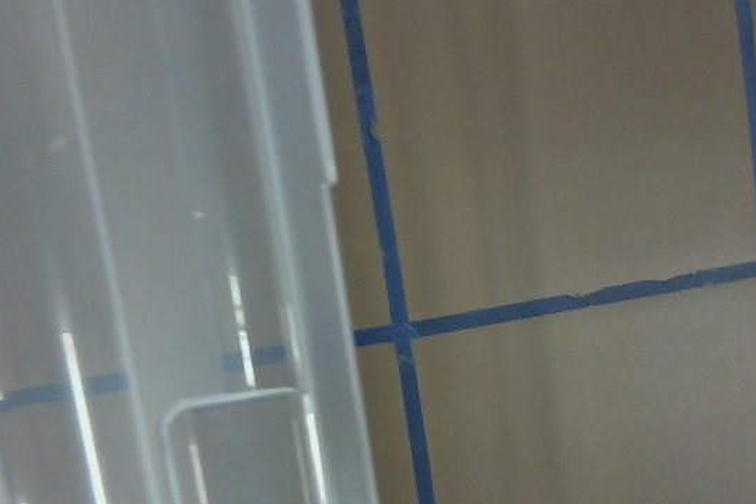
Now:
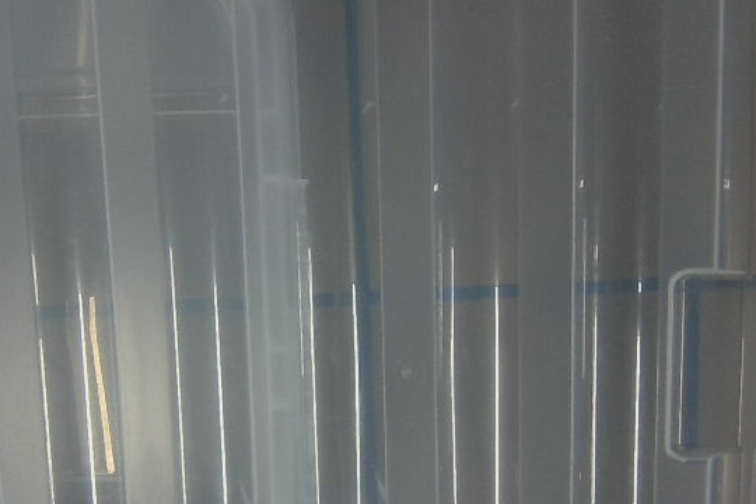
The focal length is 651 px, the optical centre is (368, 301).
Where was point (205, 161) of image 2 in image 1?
out of view
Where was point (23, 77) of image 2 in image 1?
out of view
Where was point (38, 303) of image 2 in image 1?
out of view
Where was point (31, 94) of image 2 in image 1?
out of view
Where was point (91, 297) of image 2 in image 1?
out of view
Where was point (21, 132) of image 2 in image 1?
out of view
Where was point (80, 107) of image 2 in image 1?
out of view
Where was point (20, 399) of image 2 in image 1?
out of view
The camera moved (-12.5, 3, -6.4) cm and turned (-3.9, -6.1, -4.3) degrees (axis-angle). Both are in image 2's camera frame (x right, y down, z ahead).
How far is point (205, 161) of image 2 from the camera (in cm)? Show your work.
In image 1: out of view, so can't triangulate
Estimated depth: about 45.7 cm
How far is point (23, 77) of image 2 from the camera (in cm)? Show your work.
In image 1: out of view, so can't triangulate
Estimated depth: about 45.1 cm
